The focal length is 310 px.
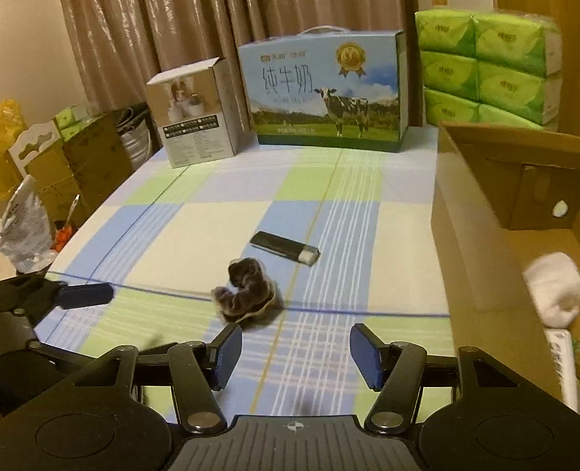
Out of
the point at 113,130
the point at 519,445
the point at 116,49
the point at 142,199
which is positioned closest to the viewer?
the point at 519,445

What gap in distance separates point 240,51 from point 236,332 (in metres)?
0.511

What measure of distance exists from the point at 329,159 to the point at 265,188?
120 mm

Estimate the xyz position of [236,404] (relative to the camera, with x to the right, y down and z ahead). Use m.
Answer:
(-0.042, 0.131, 0.216)

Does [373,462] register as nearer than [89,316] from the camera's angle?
Yes

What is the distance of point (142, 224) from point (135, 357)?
0.415 m

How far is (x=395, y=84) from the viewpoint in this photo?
16.31 inches

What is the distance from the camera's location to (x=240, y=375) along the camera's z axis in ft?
0.779

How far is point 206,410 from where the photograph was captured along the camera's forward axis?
2.32 inches

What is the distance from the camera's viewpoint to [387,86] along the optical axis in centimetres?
42.2

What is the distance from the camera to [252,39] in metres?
1.204

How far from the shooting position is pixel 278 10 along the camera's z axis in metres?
1.089

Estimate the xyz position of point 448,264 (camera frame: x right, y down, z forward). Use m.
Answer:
(0.140, 0.024, 0.250)

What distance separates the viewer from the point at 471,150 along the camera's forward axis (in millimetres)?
261

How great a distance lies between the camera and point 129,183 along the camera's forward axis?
57.8 cm

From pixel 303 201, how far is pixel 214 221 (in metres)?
0.123

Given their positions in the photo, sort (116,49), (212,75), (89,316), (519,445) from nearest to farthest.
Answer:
(519,445) < (89,316) < (212,75) < (116,49)

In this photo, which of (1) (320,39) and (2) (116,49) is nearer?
(1) (320,39)

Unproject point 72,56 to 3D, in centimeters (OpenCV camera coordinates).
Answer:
(-133.1, -112.5, 133.0)

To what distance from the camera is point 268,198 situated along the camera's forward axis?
0.438 metres

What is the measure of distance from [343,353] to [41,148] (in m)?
1.582

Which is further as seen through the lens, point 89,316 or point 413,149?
point 413,149

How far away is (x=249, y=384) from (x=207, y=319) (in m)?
0.085
